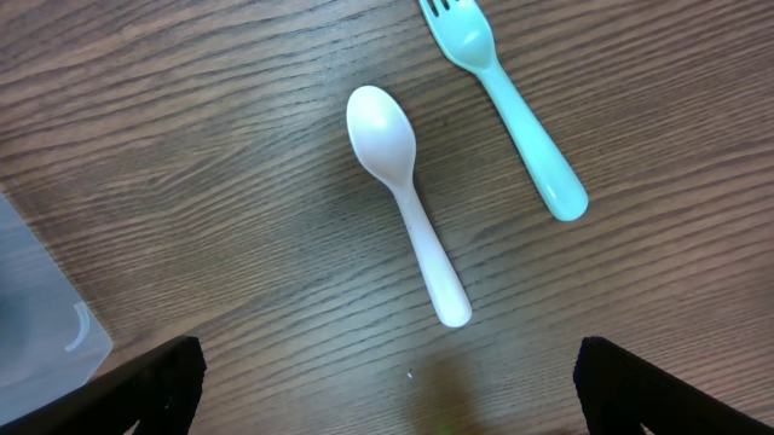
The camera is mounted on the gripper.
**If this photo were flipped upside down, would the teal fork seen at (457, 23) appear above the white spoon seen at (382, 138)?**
no

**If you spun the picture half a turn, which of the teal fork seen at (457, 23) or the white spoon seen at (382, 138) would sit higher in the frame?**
the white spoon

